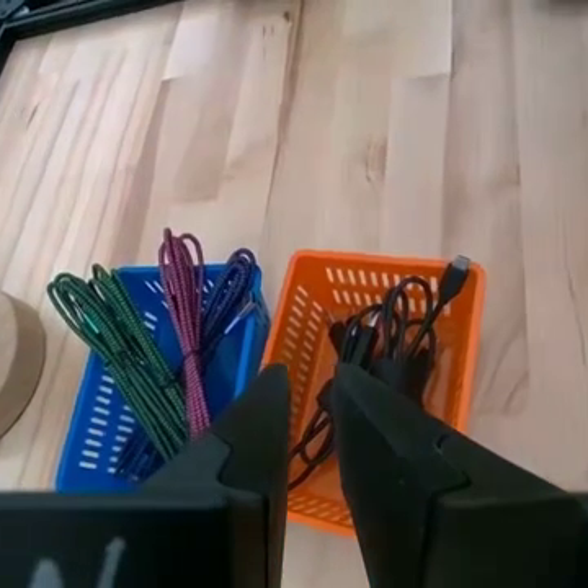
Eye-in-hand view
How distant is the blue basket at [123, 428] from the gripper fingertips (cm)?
28.2cm
